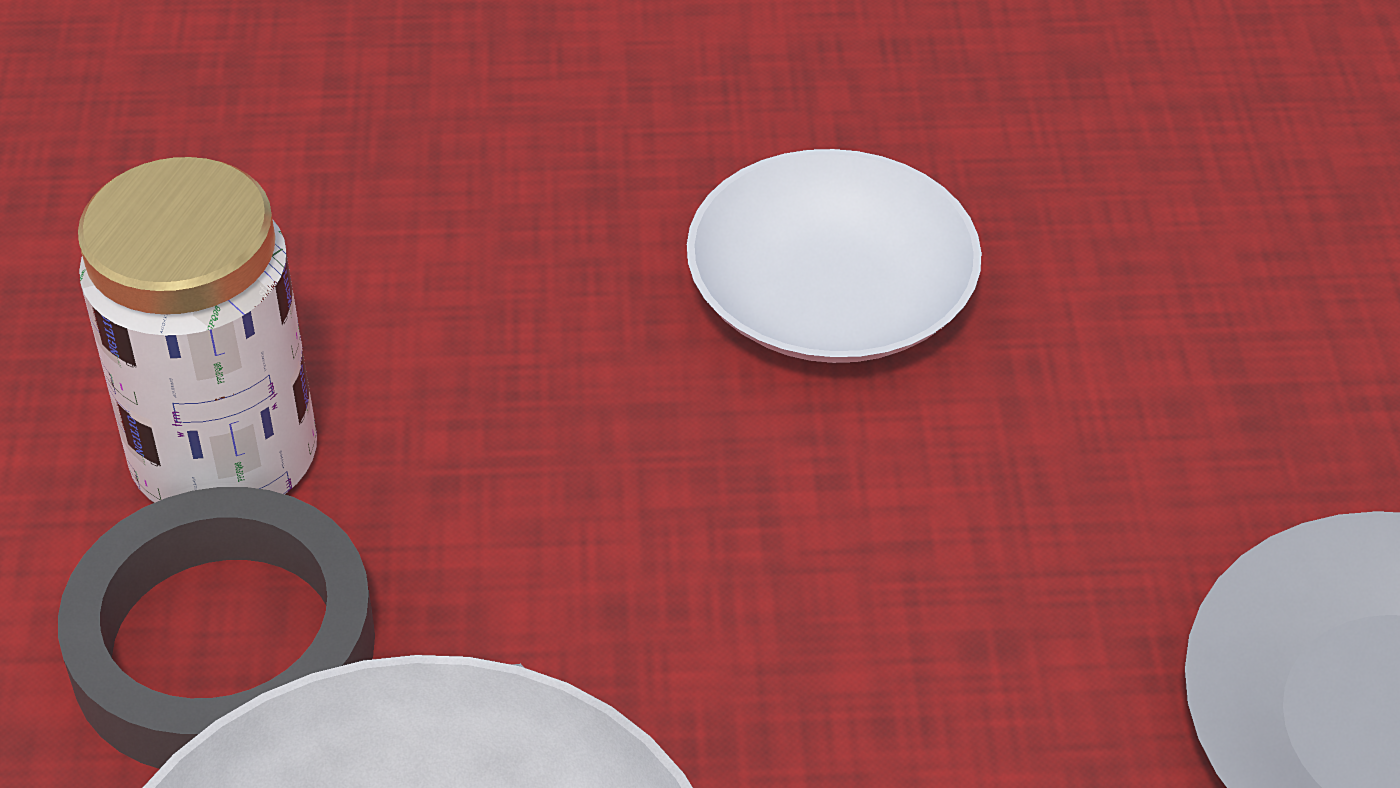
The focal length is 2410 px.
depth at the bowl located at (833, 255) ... 37.6 inches
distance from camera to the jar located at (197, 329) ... 31.2 inches
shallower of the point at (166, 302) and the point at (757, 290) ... The point at (166, 302)
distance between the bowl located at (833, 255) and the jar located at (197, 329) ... 10.8 inches
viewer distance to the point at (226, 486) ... 33.5 inches
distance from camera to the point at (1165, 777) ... 31.5 inches
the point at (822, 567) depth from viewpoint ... 33.8 inches
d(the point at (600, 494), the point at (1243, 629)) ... 9.2 inches
